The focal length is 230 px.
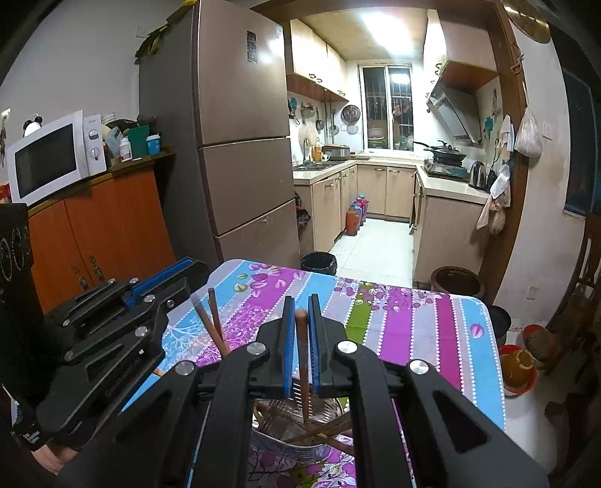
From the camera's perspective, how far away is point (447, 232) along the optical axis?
1.325 meters

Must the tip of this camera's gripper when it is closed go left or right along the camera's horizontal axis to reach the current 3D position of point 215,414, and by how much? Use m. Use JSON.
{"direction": "left", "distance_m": 0.024}

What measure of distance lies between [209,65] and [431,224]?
4.965ft

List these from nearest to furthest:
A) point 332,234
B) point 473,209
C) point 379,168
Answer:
point 473,209, point 332,234, point 379,168

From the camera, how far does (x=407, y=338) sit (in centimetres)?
40.5

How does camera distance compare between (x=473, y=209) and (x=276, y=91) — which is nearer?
(x=276, y=91)

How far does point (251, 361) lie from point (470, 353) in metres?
0.470

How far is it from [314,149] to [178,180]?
2183mm

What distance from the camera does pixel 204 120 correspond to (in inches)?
26.54

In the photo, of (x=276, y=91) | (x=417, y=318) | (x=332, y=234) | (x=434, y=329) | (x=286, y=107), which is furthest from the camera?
(x=332, y=234)

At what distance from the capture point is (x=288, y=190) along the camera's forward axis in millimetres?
1213

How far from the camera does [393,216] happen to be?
2.910 meters

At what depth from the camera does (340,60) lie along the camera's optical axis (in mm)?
2279

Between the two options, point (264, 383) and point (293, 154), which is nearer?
point (264, 383)

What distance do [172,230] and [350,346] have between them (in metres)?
1.172

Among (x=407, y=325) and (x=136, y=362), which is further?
(x=407, y=325)

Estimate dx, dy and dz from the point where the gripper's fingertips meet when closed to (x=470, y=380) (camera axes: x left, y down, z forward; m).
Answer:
(-0.303, 0.202, 0.151)

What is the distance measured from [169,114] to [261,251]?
786mm

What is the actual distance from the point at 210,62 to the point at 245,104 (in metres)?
0.255

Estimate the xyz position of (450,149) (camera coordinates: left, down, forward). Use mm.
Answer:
(-1332, -887, 1609)

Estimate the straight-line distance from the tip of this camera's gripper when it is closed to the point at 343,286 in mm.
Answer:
466

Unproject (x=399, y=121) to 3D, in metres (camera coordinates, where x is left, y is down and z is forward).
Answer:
(-1.427, -1.853, 2.794)

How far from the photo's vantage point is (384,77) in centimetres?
250.4

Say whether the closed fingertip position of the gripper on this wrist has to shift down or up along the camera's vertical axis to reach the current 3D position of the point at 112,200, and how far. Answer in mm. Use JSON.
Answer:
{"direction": "up", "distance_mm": 214}

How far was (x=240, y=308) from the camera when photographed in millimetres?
527

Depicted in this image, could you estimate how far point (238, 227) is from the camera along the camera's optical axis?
3.091 feet

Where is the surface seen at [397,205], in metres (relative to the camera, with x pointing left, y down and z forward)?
(-1.258, -0.564, 2.797)
